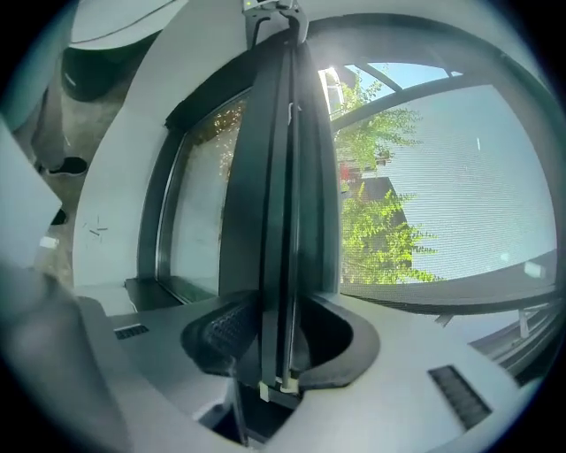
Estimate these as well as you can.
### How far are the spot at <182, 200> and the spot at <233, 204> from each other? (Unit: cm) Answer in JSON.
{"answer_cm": 43.5}

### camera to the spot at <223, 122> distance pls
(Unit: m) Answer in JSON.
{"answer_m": 0.410}

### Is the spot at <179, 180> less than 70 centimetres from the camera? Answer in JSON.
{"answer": true}

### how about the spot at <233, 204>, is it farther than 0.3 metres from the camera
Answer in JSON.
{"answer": false}

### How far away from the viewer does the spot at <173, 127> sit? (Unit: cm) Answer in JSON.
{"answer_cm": 48.0}

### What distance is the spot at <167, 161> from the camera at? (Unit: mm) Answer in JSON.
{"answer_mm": 480}

